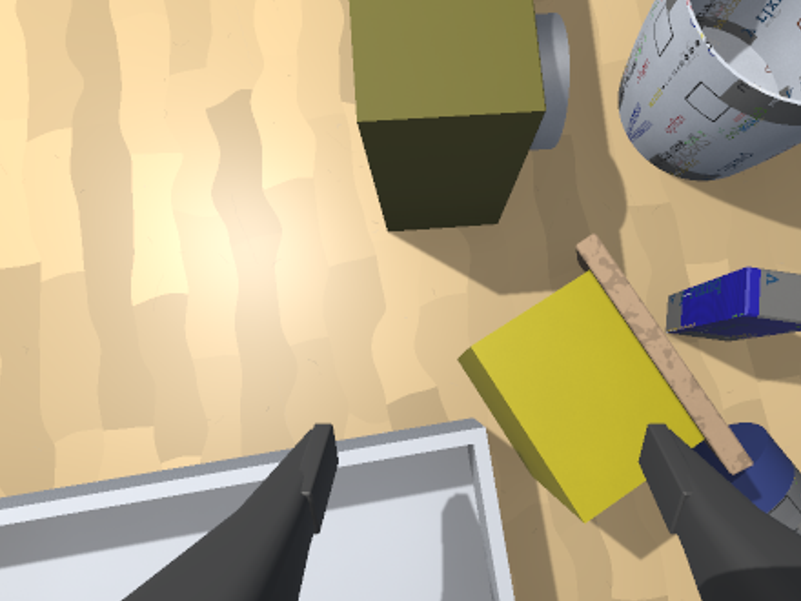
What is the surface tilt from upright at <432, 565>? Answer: 90 deg
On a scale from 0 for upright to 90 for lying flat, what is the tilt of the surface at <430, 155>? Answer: 0 deg
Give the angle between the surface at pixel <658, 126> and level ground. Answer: 84 deg
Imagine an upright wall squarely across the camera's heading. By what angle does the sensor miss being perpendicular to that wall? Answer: 10 deg
